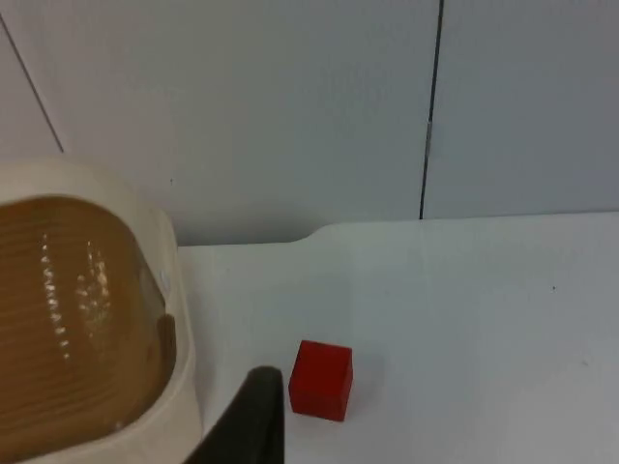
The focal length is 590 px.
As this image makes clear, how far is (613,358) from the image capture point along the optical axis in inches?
22.75

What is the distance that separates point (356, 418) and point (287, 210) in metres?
0.276

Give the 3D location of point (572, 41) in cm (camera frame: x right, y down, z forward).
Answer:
(24.9, -19.6, 56.1)

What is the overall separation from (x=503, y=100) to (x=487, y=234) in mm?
169

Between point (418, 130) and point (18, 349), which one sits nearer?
point (18, 349)

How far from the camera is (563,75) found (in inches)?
23.18

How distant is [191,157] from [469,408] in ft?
1.286

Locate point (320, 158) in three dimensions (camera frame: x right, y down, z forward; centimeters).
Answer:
(1.4, -10.2, 66.1)

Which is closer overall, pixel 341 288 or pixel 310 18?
pixel 310 18

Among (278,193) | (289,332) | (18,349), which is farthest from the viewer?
(278,193)

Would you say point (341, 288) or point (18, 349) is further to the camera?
point (341, 288)

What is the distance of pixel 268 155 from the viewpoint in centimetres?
65.9

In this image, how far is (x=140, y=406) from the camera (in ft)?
1.394

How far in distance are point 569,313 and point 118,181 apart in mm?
464

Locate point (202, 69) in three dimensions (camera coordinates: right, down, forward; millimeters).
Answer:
(-104, -176, 581)

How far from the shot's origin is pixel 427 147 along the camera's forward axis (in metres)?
0.652

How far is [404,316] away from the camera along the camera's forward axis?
62.9 centimetres

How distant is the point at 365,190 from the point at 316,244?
8.7 cm

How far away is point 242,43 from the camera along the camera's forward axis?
1.841 ft

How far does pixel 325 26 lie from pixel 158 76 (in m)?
0.172

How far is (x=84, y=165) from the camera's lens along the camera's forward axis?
46.8 cm

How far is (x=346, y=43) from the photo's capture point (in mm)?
560

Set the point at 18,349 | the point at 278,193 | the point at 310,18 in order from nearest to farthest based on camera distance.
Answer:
the point at 18,349 → the point at 310,18 → the point at 278,193
